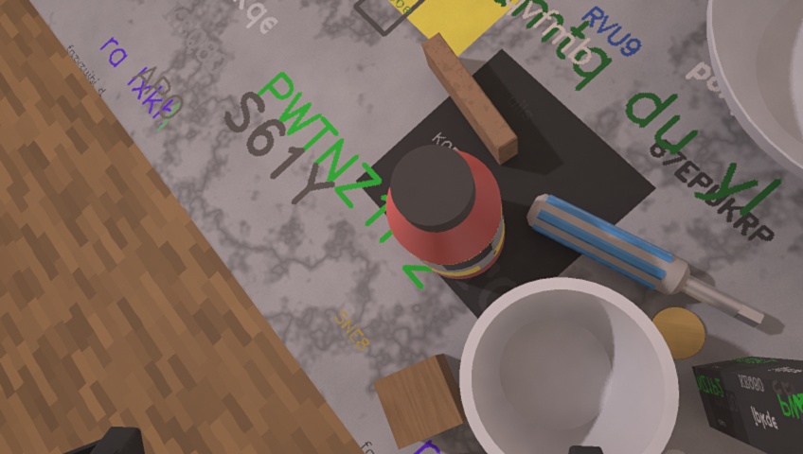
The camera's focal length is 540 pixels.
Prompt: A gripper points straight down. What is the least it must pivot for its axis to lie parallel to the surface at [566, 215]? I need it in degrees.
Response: 83

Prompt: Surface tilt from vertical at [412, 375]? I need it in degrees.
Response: 90

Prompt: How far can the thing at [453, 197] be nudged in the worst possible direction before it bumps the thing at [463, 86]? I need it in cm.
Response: 1.9

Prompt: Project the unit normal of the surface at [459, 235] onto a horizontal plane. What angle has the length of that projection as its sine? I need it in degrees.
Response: 61

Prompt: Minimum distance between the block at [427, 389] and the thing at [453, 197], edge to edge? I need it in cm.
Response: 3.8

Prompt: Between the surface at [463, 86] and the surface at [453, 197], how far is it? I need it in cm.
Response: 10.5

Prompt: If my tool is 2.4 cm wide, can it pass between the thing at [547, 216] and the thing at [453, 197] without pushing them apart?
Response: No

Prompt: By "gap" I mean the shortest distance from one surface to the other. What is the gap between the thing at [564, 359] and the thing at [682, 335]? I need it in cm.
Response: 1.6

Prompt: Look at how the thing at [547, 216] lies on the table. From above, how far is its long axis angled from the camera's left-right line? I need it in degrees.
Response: 31

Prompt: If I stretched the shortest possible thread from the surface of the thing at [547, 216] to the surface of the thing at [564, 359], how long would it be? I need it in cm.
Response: 2.2

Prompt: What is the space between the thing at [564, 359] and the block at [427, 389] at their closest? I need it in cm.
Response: 0.8

